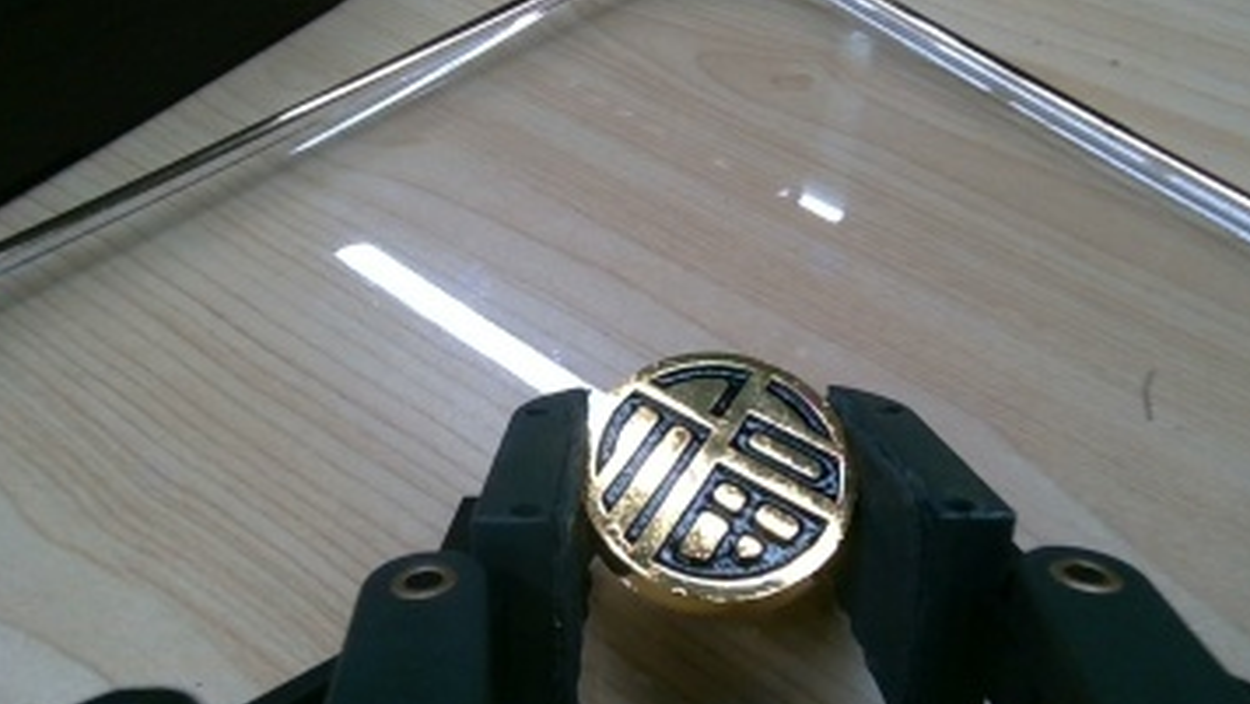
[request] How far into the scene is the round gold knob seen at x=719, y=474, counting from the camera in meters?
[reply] 0.079
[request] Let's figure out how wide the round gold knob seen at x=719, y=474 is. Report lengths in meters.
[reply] 0.028
